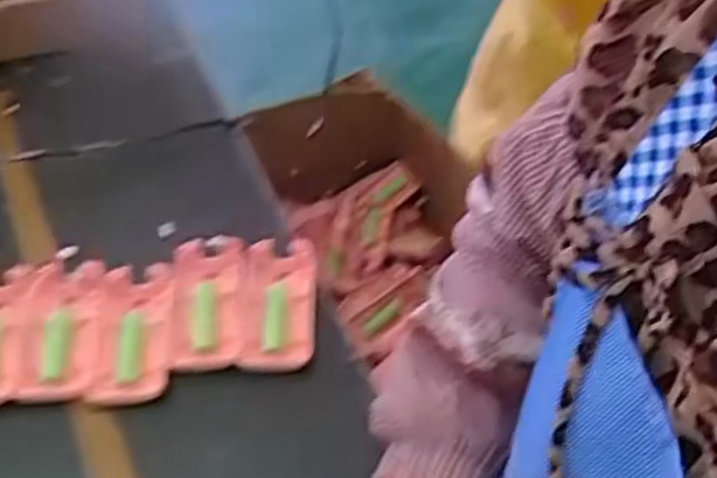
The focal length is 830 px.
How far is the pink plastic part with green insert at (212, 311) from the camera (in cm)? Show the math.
Endpoints: (216, 236), (212, 370)
True size ≈ 8.9 cm
Size in the image = sqrt((216 - 212)^2 + (370 - 236)^2) = 134 px
Depth = focal length * true size / size in the image = 830 * 8.9 / 134 = 55.1 cm
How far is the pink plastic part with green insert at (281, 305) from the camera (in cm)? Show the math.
Endpoints: (295, 239), (279, 372)
True size ≈ 9.0 cm
Size in the image = sqrt((295 - 279)^2 + (372 - 239)^2) = 134 px
Depth = focal length * true size / size in the image = 830 * 9.0 / 134 = 55.7 cm
